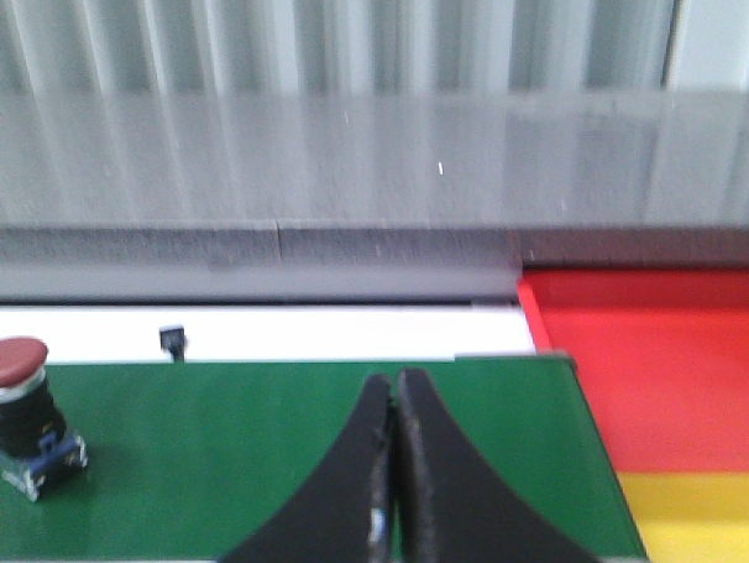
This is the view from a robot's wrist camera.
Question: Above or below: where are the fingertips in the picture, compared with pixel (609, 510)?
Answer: In the picture, the fingertips are above pixel (609, 510).

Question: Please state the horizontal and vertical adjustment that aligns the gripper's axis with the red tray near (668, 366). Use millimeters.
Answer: It's 216 millimeters right and 187 millimeters down.

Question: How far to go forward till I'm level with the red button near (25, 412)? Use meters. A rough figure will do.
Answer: Around 0.14 meters to go.

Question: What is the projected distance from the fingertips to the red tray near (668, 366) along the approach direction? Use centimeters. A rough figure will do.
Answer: 33 centimeters more.

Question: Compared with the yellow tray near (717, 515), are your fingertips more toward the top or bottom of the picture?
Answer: The fingertips are closer to the top edge than the yellow tray near (717, 515).

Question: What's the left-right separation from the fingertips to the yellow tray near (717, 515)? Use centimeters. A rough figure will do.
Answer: Maybe 18 centimeters right.

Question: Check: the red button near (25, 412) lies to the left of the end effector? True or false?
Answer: true

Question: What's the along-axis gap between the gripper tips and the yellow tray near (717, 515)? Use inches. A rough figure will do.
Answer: About 7 inches along the axis.

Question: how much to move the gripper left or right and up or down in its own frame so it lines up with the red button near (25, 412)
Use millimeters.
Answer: Shift 176 millimeters left and 101 millimeters down.

